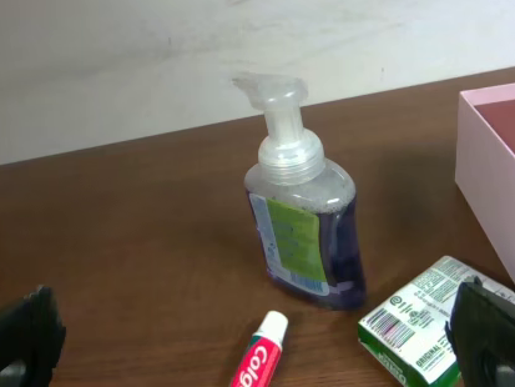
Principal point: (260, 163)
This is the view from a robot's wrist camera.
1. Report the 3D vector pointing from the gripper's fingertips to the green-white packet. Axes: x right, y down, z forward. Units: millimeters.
(91, 56, 127)
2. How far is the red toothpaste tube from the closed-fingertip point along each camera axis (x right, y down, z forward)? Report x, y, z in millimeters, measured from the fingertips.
(1, 86, 150)
